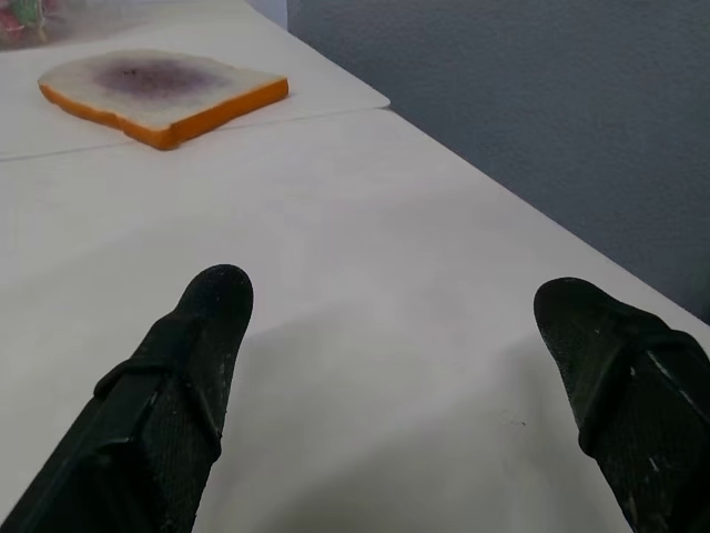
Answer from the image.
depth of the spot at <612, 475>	7.4 cm
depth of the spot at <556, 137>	41.2 cm
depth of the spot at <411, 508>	10.7 cm
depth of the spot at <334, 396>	12.9 cm
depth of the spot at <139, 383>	6.3 cm
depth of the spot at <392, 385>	13.3 cm
